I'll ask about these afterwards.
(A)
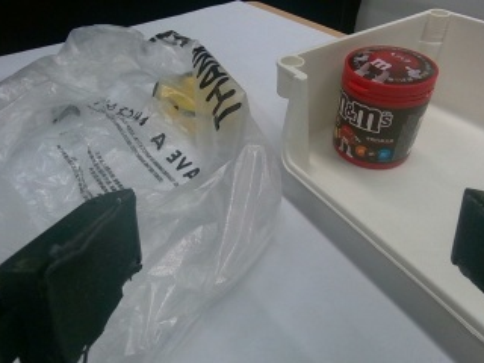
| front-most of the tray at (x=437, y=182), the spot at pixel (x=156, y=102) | The tray at (x=437, y=182). |
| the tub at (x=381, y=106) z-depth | 215 mm. |
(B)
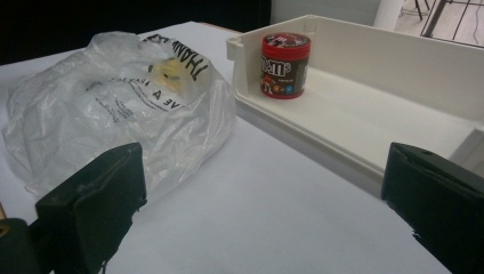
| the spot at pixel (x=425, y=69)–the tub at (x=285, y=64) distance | 187 mm. |
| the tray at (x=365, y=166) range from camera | 232 mm. |
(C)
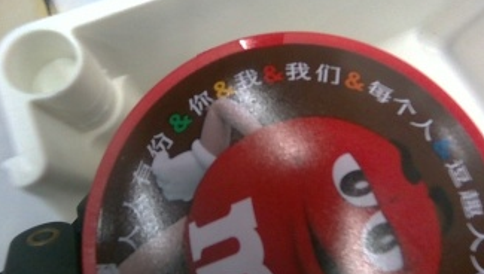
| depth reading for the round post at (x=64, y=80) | 74 mm. |
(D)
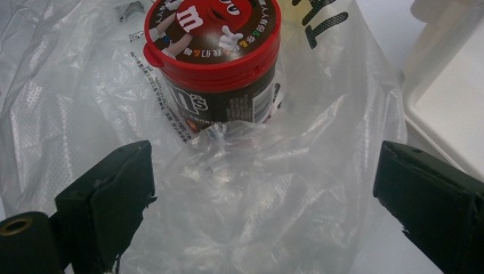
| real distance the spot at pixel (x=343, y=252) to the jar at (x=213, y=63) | 99 mm. |
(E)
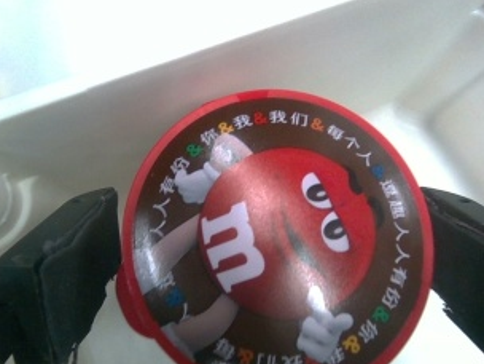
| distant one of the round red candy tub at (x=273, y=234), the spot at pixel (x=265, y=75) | The spot at pixel (x=265, y=75). |
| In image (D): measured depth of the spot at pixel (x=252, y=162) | 126 mm. |
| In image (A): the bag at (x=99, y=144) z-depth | 280 mm. |
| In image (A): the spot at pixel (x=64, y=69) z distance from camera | 329 mm. |
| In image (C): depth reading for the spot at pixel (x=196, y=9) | 87 mm. |
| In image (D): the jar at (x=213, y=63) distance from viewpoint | 103 mm. |
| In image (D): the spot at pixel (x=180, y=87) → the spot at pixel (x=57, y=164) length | 66 mm. |
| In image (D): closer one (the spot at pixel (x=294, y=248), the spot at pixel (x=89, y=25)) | The spot at pixel (x=294, y=248). |
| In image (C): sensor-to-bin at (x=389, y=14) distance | 143 mm. |
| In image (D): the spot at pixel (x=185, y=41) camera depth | 107 mm. |
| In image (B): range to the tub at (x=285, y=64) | 314 mm. |
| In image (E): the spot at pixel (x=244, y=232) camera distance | 68 mm. |
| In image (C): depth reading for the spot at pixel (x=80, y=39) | 78 mm. |
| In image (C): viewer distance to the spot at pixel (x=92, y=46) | 82 mm. |
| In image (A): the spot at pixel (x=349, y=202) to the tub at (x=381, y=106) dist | 70 mm. |
